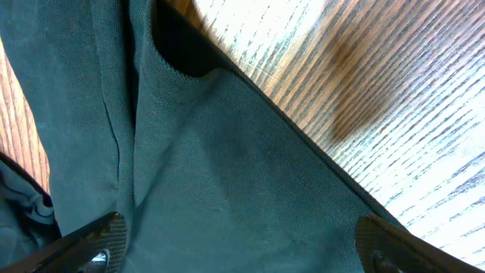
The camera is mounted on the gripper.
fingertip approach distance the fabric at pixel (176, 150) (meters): 0.062
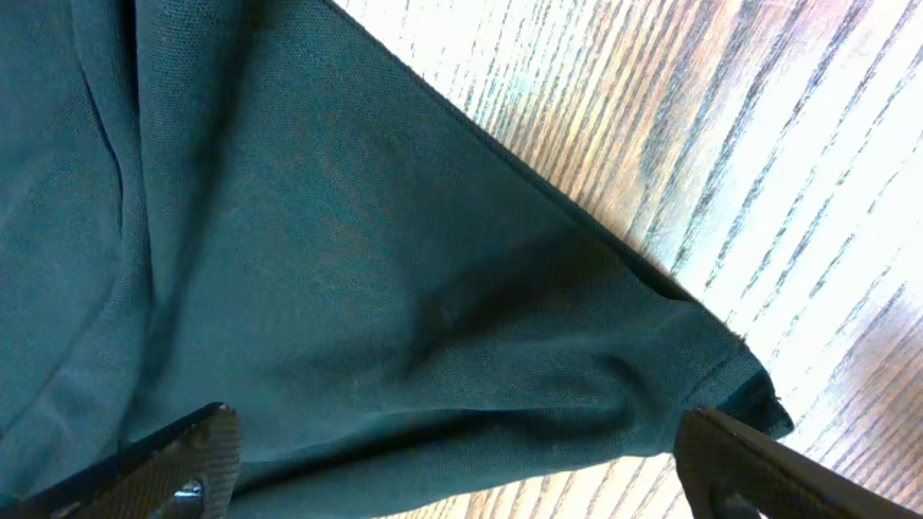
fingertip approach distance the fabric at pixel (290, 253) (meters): 0.085
